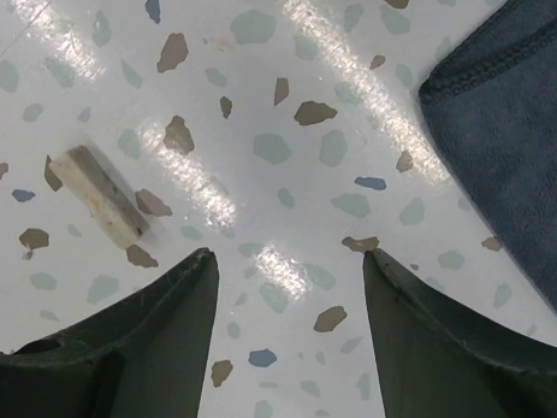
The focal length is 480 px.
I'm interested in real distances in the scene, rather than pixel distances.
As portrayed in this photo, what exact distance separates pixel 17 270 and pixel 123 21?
0.479 feet

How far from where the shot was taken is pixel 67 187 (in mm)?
229

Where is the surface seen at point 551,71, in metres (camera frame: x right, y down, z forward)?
(0.128, -0.064, 0.215)

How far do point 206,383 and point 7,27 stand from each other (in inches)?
8.47

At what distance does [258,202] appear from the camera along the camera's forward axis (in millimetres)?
248

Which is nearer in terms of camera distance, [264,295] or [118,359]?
[118,359]

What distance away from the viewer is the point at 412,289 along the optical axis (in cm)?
10.4

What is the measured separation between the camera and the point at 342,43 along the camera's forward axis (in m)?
0.224

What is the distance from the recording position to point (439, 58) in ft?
0.737

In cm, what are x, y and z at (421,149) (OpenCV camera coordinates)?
(7.3, -3.0, 23.7)

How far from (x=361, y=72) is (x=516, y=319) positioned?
0.538 feet

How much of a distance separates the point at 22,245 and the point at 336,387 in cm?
19.3

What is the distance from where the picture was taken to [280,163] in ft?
0.793

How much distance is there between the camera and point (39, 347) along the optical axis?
2.86 inches

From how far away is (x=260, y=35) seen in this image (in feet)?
0.736

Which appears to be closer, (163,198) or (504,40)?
(504,40)

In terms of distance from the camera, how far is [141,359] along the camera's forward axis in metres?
0.077

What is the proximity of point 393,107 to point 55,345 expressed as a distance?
0.196 metres

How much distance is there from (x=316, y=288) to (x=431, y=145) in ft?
0.320

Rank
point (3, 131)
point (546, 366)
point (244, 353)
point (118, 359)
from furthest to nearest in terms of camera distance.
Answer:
point (244, 353)
point (3, 131)
point (118, 359)
point (546, 366)

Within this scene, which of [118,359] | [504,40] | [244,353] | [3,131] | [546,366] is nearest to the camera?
[546,366]

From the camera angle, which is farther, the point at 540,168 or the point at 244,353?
the point at 244,353

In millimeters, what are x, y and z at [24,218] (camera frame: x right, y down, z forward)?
(-135, 5, 254)
